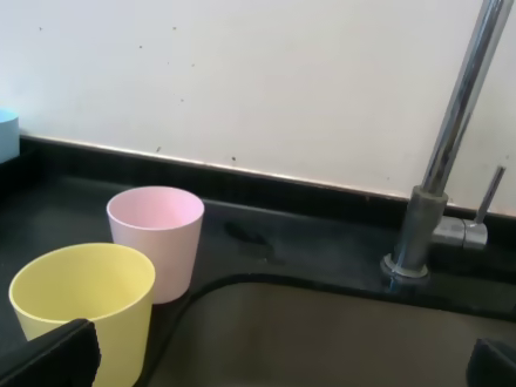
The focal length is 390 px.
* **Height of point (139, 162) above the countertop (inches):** 1.5
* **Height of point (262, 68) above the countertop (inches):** 6.8
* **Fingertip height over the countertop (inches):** 6.6
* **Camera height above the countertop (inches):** 9.6
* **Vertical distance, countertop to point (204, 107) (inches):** 4.6
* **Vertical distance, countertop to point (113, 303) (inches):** 1.6
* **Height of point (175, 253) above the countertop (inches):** 2.2
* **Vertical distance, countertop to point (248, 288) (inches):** 0.0
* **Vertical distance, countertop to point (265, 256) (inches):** 0.0
